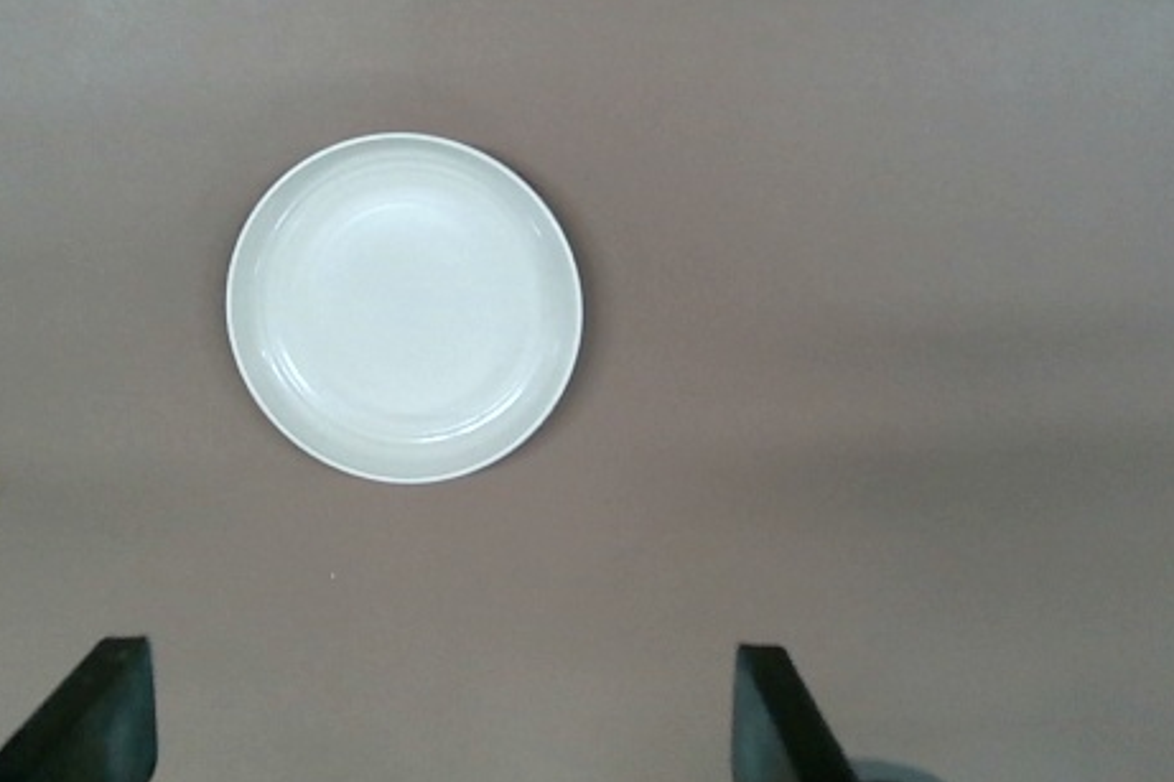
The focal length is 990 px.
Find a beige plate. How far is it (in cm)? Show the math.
Position in the image: (403, 312)
Endpoints: (225, 308), (584, 308)
Span in pixels = 584 - 225 = 359 px
Real span ~ 20.1 cm
Distance = focal length * real span / span in pixels = 990 * 20.1 / 359 = 55.4 cm
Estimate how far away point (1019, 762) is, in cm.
60.9
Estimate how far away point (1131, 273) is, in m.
0.549
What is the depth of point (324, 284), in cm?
56.4
